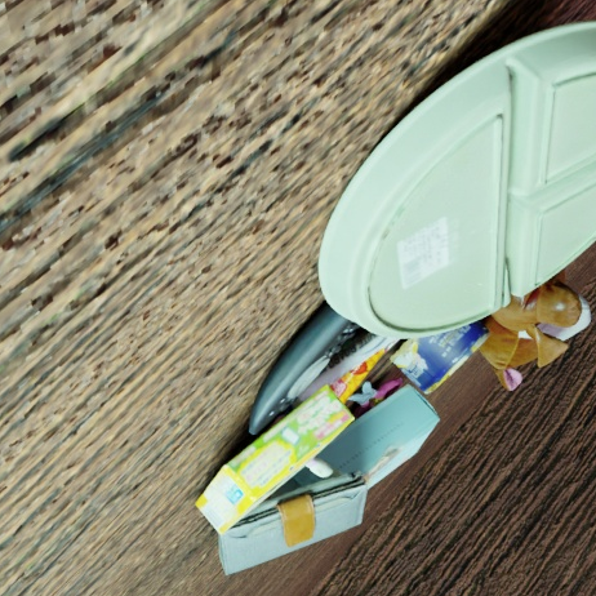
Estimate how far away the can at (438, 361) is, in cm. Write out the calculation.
Endpoints: (409, 382), (481, 321)
Real size: about 8.6 cm
Size in pixels = sqrt((481 - 409)^2 + (382 - 321)^2) = 94 px
Focal length: about 1180 px
Depth = focal length * real size / size in pixels = 1180 * 8.6 / 94 = 108.0 cm
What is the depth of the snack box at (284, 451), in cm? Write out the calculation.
Endpoints: (202, 515), (342, 401)
Real size: about 12.0 cm
Size in pixels = sqrt((342 - 202)^2 + (515 - 401)^2) = 181 px
Depth = focal length * real size / size in pixels = 1180 * 12.0 / 181 = 78.2 cm
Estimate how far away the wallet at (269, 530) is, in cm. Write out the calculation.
Endpoints: (218, 548), (368, 488)
Real size: about 13.9 cm
Size in pixels = sqrt((368 - 218)^2 + (548 - 488)^2) = 162 px
Depth = focal length * real size / size in pixels = 1180 * 13.9 / 162 = 101.2 cm
